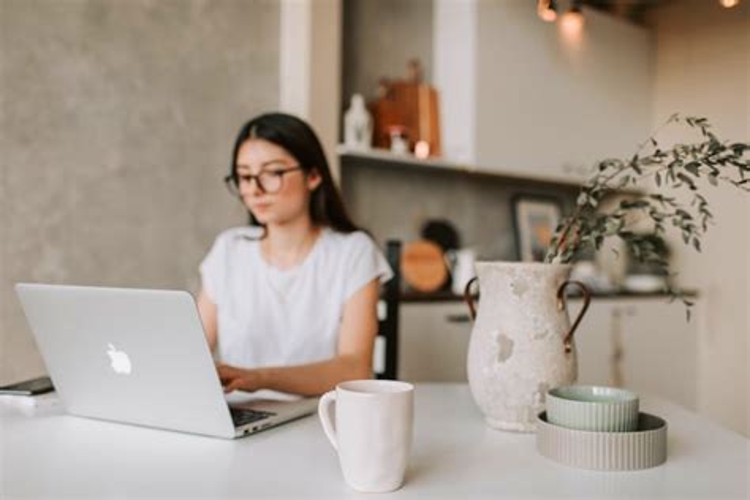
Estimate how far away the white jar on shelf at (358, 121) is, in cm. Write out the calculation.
Edges: (358, 93), (358, 150)
Actual span ~ 22.1 cm
Span in the image = 150 - 93 = 57 px
Focal length ~ 760 px
Depth = focal length * actual span / span in the image = 760 * 22.1 / 57 = 294.7 cm
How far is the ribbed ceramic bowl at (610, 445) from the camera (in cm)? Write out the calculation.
Edges: (537, 441), (667, 441)
Actual span ~ 16.6 cm
Span in the image = 667 - 537 = 130 px
Depth = focal length * actual span / span in the image = 760 * 16.6 / 130 = 97.0 cm
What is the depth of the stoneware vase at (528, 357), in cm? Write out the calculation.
Edges: (528, 262), (528, 431)
Actual span ~ 25.8 cm
Span in the image = 431 - 262 = 169 px
Depth = focal length * actual span / span in the image = 760 * 25.8 / 169 = 116.0 cm
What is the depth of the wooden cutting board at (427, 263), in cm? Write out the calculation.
Edges: (423, 239), (423, 293)
Actual span ~ 22.7 cm
Span in the image = 293 - 239 = 54 px
Depth = focal length * actual span / span in the image = 760 * 22.7 / 54 = 319.5 cm
